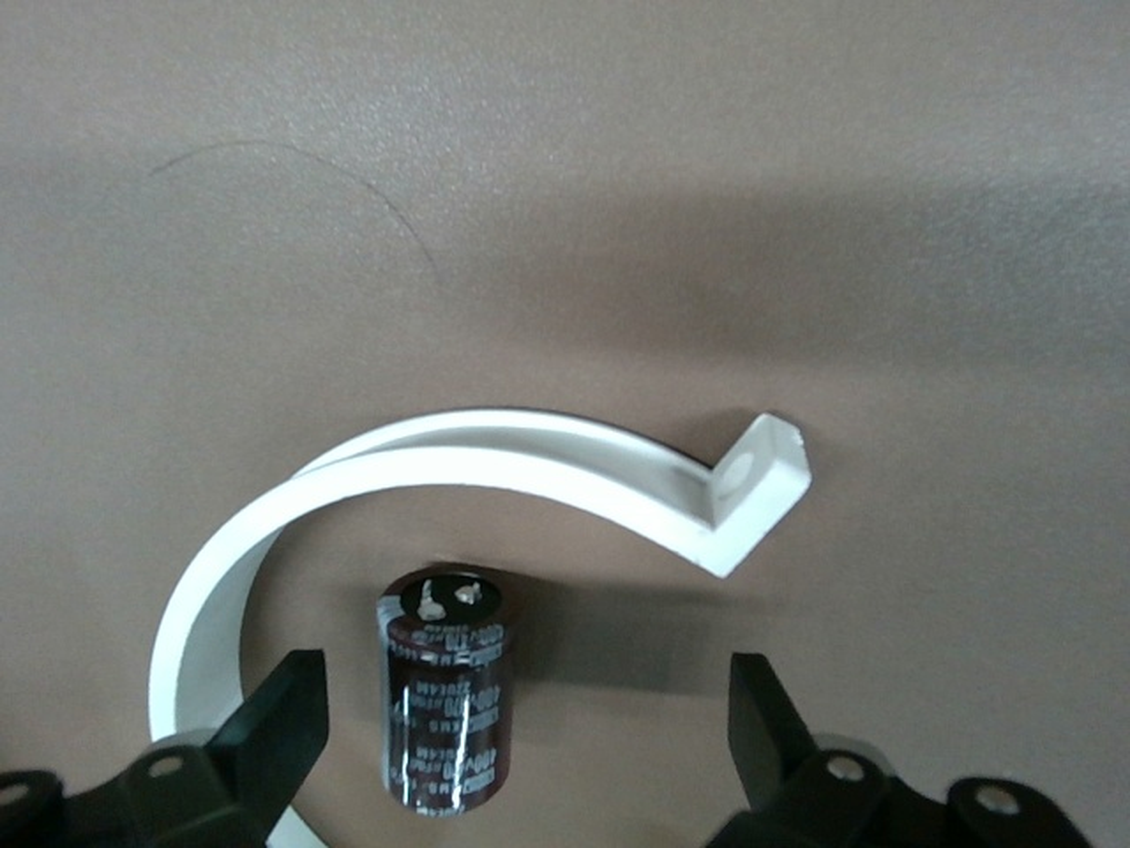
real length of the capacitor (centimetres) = 5.3
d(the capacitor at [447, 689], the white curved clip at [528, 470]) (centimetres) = 4.9
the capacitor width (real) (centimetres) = 2.6
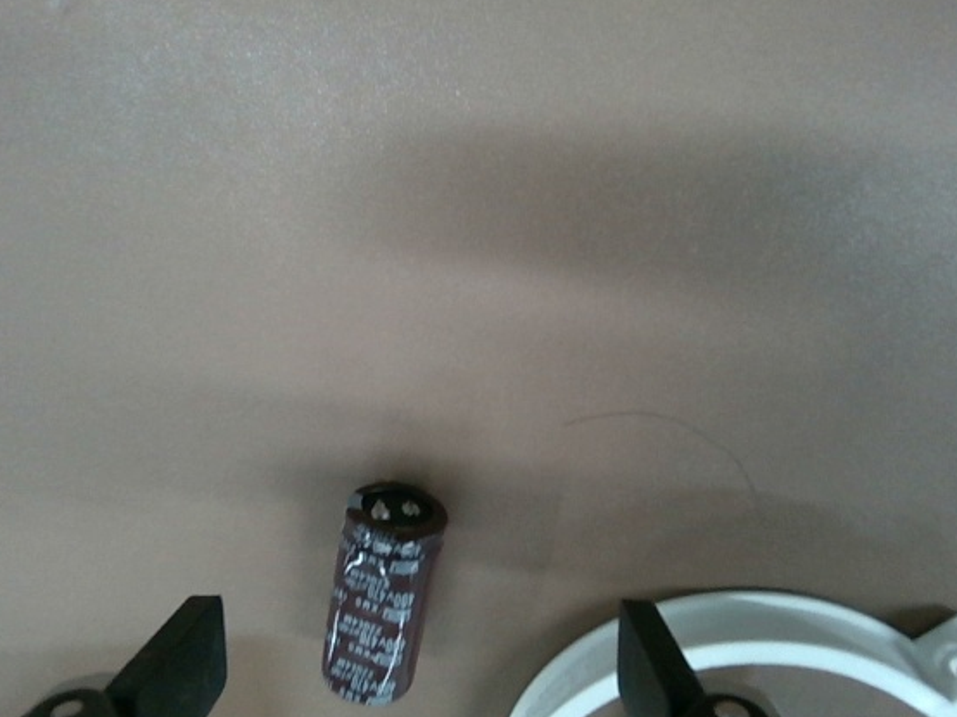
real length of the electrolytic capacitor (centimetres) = 6.7
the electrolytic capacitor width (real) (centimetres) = 2.8
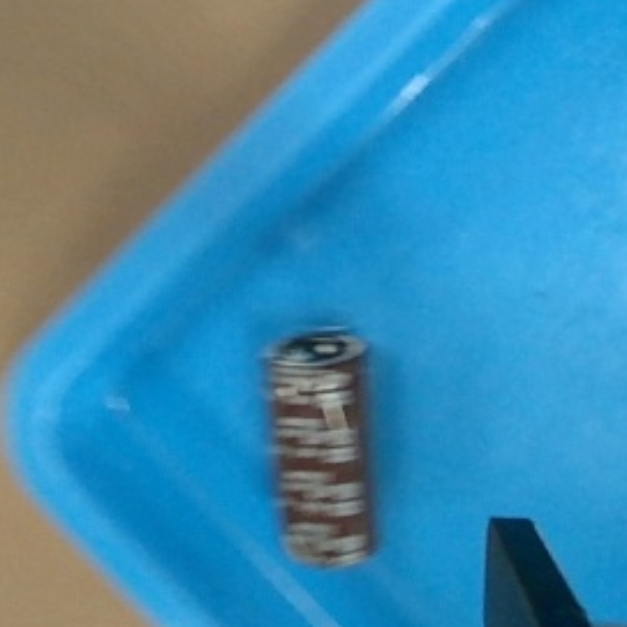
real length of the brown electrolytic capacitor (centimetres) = 6.6
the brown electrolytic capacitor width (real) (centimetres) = 2.7
